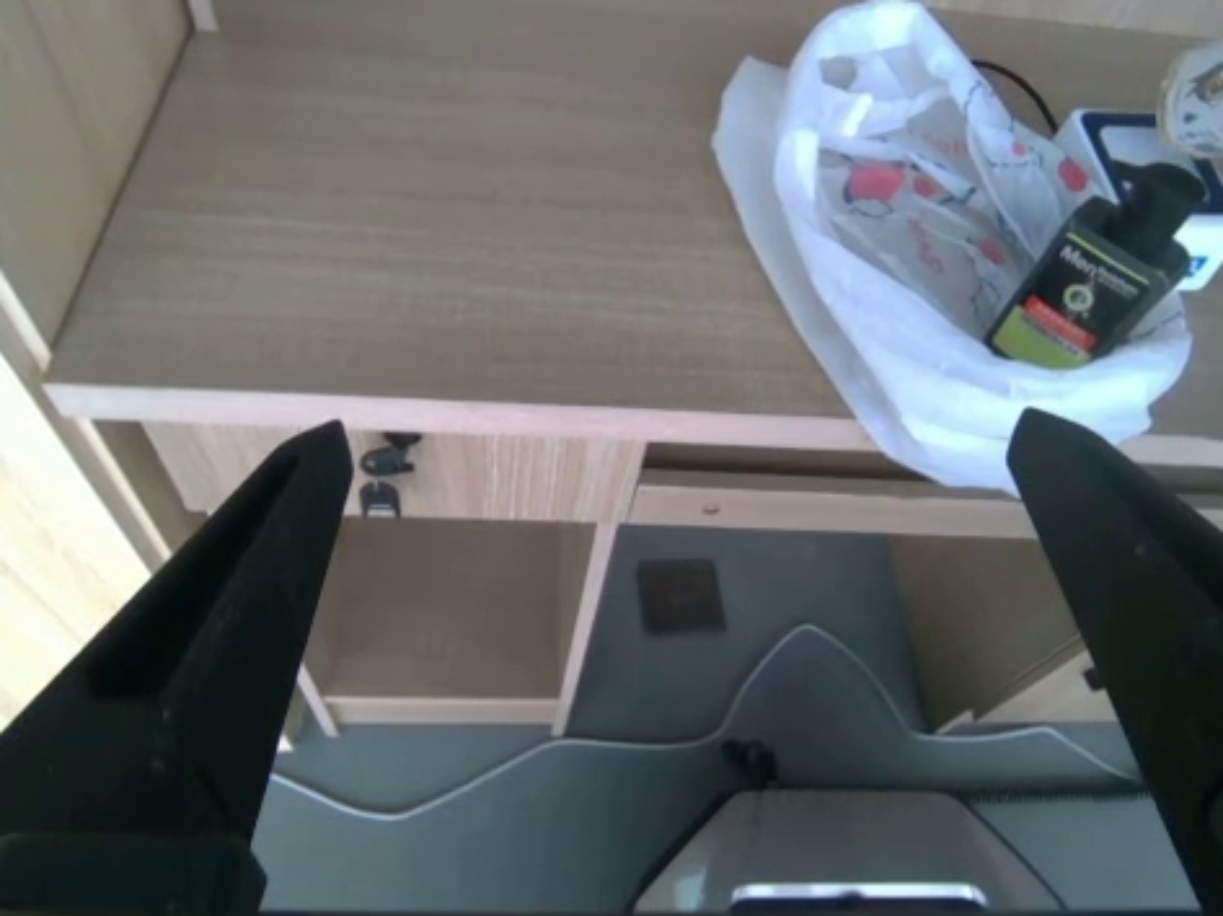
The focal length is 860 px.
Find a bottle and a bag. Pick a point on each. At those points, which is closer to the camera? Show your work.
Bottle: at (1110, 267), depth: about 45.0 cm
Bag: at (911, 203), depth: about 59.3 cm
Compare the depths: 45.0 < 59.3
Closer to the camera: bottle
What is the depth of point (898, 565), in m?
1.22
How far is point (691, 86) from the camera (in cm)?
64.4
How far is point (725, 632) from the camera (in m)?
1.16
